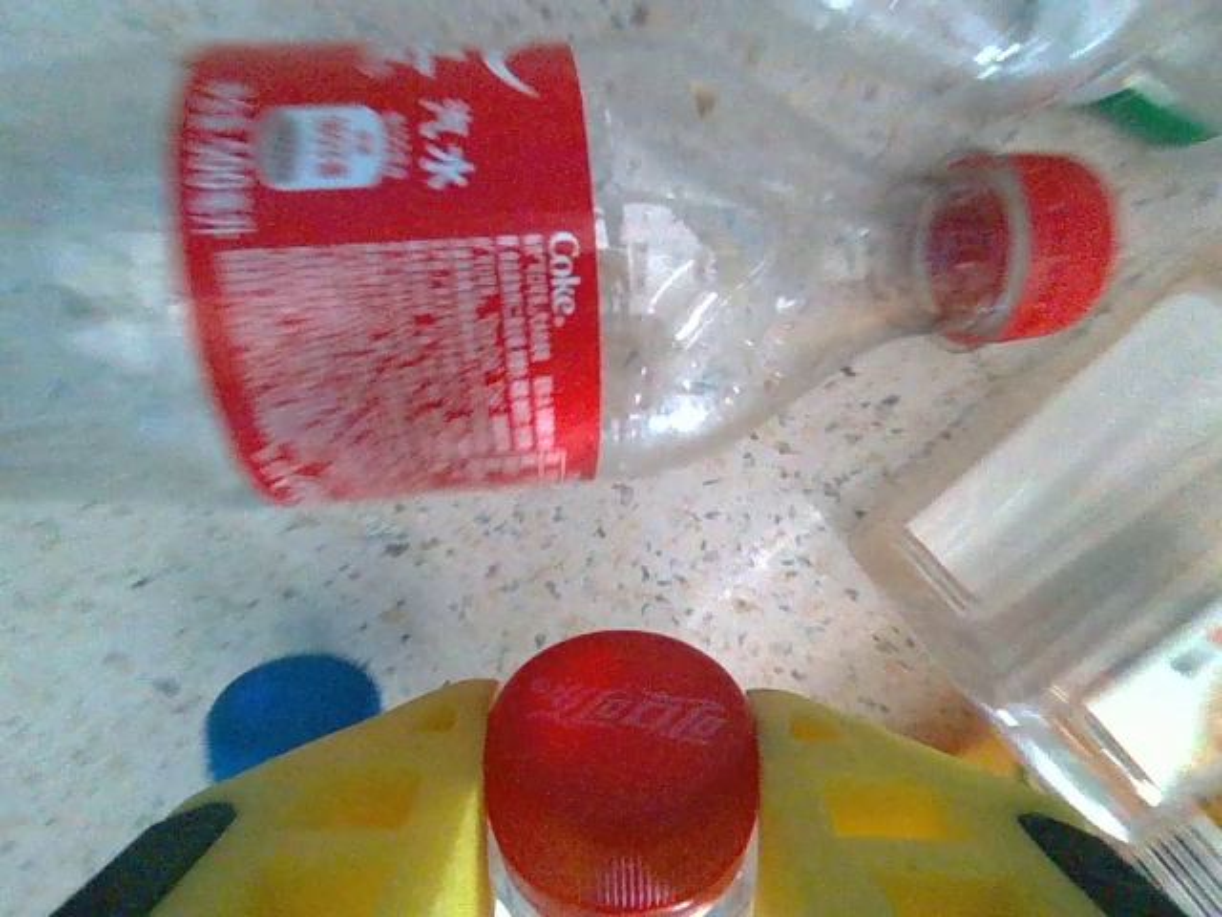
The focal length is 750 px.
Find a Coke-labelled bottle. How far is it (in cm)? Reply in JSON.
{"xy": [308, 272], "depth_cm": 8.0}
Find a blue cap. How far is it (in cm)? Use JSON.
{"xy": [291, 702], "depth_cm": 13.2}
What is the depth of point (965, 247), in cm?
11.7
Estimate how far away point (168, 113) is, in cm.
8.2
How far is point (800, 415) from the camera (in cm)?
15.2
